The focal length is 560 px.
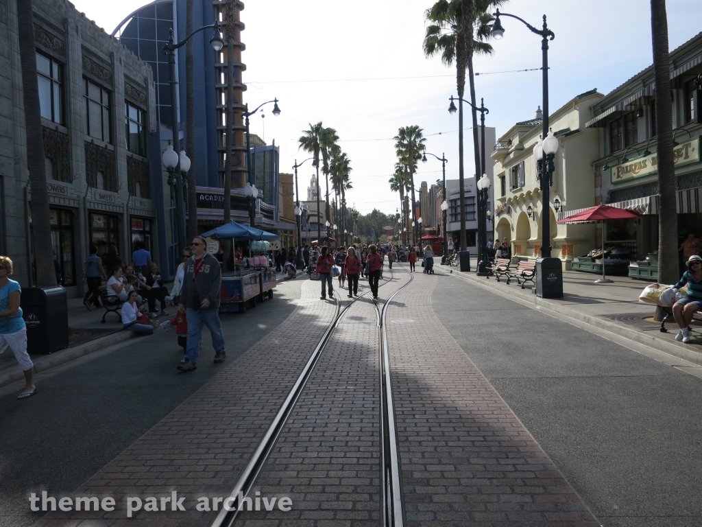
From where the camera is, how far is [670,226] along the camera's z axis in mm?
10805

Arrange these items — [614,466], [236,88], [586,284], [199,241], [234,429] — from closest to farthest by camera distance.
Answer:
1. [614,466]
2. [234,429]
3. [199,241]
4. [586,284]
5. [236,88]

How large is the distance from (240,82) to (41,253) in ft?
119

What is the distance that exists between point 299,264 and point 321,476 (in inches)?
1447

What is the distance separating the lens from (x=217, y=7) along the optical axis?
43.9m

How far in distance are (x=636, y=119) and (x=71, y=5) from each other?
68.8 feet

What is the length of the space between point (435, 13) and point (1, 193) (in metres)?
22.4

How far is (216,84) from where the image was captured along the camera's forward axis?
146ft

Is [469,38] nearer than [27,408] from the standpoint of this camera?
No

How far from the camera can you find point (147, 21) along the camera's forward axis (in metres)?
40.5

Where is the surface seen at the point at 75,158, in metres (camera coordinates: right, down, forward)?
(-9.41, -3.59, 19.25)

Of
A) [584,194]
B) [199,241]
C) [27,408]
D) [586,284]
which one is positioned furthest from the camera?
[584,194]

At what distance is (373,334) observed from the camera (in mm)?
10789

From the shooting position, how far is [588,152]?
82.6 feet

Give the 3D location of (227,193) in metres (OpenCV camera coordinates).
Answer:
(-4.99, -2.85, 22.89)

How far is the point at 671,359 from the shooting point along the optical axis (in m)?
7.98

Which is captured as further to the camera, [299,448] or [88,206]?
[88,206]

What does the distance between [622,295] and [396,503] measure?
45.1 feet

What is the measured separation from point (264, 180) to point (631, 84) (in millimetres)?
36274

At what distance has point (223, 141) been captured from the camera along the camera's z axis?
45.8 meters

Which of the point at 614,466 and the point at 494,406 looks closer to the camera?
the point at 614,466

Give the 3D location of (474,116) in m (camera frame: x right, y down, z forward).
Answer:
(6.46, -7.68, 29.62)

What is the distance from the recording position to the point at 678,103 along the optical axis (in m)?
18.0
